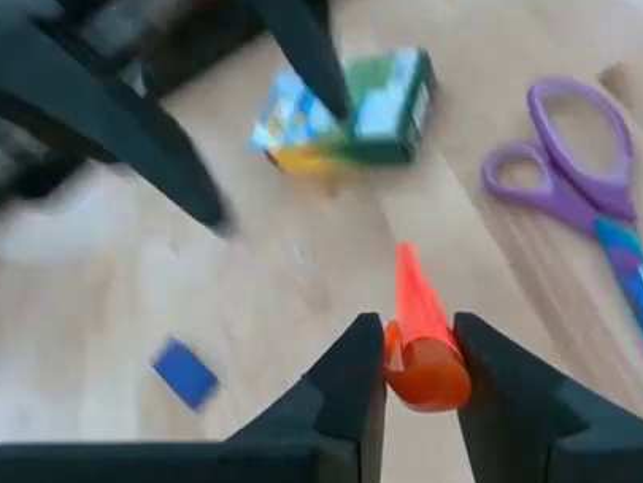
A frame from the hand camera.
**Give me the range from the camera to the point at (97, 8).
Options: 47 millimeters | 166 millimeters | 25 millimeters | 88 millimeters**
166 millimeters

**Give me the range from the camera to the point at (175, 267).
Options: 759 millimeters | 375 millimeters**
375 millimeters

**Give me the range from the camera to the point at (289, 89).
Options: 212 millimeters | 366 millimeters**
366 millimeters

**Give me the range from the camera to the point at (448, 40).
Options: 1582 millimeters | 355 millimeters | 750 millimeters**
355 millimeters

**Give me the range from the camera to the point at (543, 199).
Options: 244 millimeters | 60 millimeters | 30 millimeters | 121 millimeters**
244 millimeters

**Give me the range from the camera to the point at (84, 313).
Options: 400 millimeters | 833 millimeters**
400 millimeters

